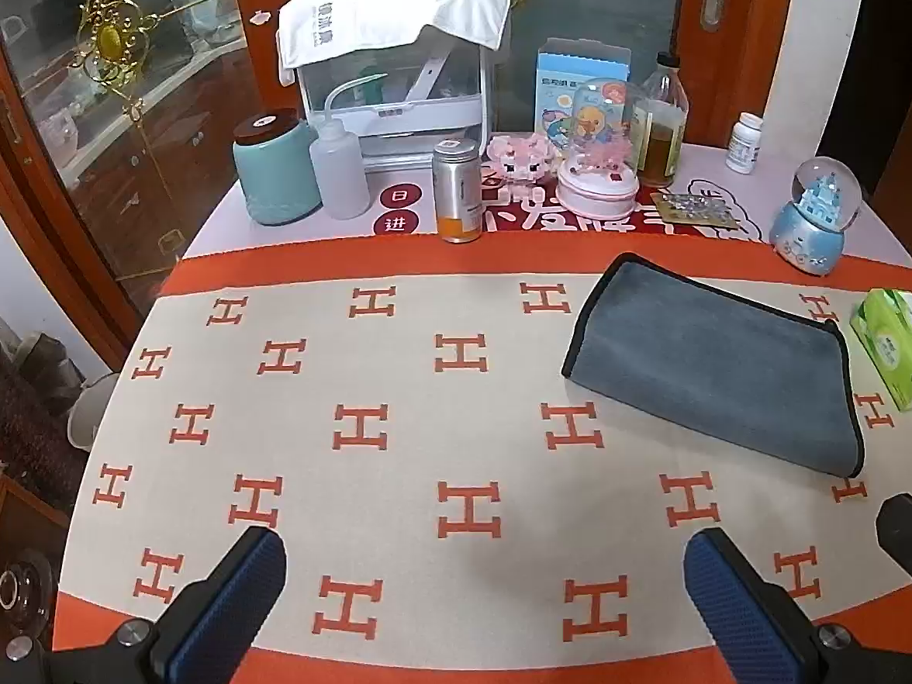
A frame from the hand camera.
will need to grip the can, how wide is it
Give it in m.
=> roughly 0.051 metres
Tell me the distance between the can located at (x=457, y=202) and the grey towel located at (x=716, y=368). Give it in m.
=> roughly 0.312 metres
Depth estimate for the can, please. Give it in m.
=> roughly 0.481 metres
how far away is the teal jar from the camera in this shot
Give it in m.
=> roughly 0.499 metres
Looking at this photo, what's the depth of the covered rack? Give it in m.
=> roughly 0.506 metres
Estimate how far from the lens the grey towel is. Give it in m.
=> roughly 0.403 metres
